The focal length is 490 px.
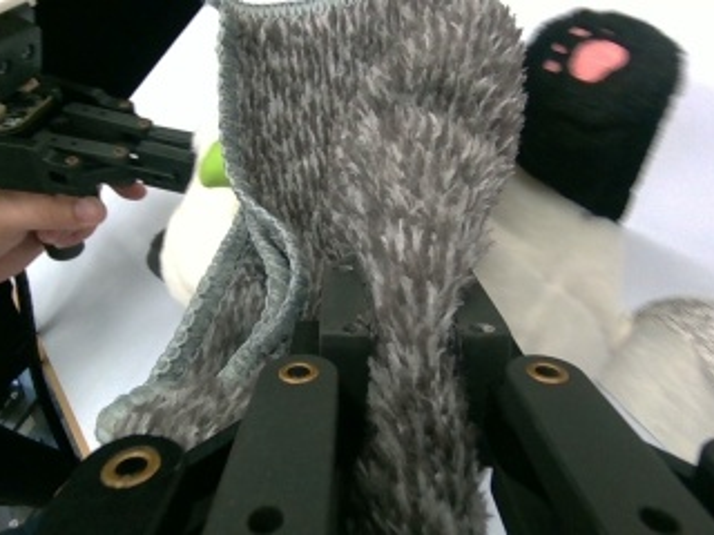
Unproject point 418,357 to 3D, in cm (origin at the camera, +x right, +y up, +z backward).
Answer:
(1.0, -1.4, -7.7)

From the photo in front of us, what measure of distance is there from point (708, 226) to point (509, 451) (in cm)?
18.6

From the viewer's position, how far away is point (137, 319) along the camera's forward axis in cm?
35.9

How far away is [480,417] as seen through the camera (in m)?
0.08

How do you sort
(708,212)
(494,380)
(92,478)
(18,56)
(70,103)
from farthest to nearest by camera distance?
(70,103)
(18,56)
(708,212)
(494,380)
(92,478)

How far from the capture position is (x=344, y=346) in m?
0.08

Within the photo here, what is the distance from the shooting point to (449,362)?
78 millimetres

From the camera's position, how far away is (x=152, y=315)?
0.35 metres

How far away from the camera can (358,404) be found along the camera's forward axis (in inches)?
3.04

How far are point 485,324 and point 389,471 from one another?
2.8 cm

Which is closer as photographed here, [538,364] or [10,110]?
[538,364]

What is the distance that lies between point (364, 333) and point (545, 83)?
0.381 ft

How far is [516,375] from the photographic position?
2.83 inches

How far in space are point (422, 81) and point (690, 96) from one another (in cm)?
19.3

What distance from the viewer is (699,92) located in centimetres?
22.5

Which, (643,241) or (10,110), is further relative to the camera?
(10,110)

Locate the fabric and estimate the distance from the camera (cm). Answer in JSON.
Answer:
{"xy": [384, 201], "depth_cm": 9.1}

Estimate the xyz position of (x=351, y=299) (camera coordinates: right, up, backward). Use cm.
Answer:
(-0.1, -0.6, -8.7)
